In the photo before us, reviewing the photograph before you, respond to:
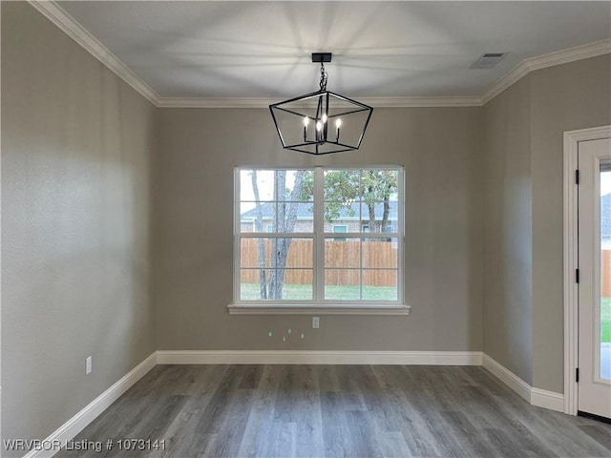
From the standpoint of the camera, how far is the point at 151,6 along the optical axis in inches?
81.5

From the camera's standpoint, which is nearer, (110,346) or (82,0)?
(82,0)

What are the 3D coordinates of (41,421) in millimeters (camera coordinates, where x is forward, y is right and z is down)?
(2012, -1586, 1156)

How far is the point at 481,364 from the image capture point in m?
3.52

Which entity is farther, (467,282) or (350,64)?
(467,282)

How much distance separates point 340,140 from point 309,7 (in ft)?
5.42

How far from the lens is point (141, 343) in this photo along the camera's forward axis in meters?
3.27

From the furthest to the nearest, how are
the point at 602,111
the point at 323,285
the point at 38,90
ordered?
the point at 323,285 → the point at 602,111 → the point at 38,90

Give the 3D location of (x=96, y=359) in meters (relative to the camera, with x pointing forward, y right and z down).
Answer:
(2.56, -1.59, 1.00)

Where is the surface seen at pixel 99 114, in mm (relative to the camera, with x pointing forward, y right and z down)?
(2590, -1591, -882)

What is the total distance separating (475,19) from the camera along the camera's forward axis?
86.3 inches

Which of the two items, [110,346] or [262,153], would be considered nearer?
[110,346]

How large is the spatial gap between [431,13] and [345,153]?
1604 millimetres

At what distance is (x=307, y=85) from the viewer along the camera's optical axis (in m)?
3.18

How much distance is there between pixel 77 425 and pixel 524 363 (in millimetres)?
3482

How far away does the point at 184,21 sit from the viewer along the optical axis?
7.25 ft

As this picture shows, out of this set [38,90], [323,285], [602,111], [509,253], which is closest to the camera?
[38,90]

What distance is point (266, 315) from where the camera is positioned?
11.7ft

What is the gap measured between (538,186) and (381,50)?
5.50 feet

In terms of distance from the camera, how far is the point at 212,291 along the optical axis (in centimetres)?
359

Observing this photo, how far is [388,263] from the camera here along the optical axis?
3662 mm

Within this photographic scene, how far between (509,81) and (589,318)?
2.09m

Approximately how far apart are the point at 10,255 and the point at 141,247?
4.89 feet
